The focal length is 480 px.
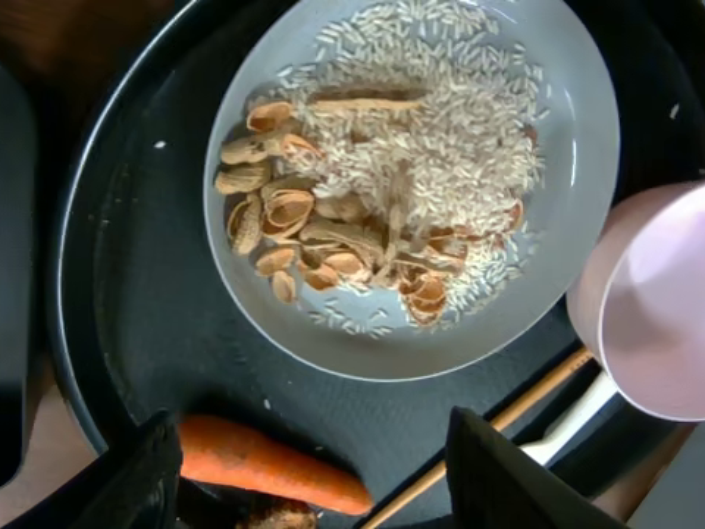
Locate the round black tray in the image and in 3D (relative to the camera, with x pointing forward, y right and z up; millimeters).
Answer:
(88, 190), at (180, -104, 29)

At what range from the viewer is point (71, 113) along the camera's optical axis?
0.605 feet

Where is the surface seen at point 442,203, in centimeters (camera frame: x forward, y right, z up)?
(20.9, 3.9, 2.6)

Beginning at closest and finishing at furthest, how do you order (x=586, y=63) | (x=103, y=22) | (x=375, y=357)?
(x=103, y=22) < (x=586, y=63) < (x=375, y=357)

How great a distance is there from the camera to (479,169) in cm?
21.4

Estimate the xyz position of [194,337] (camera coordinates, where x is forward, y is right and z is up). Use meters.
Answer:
(0.230, -0.078, -0.036)

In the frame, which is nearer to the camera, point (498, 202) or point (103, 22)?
point (103, 22)

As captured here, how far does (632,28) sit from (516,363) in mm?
178

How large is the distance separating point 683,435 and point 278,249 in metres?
0.317

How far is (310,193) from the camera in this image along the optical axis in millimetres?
202

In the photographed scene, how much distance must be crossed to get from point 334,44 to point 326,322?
0.128m

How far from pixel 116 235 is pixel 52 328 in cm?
4.7

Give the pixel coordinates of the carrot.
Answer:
[272, 468]

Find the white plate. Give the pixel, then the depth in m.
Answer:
(589, 162), 0.231 m

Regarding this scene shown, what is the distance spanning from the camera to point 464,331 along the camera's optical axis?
25.8 cm

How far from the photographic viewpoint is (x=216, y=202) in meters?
0.196

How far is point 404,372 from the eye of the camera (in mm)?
246

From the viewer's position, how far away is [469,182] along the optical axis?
0.212 metres

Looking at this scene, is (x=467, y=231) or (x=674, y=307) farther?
(x=674, y=307)

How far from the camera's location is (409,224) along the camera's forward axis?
207mm
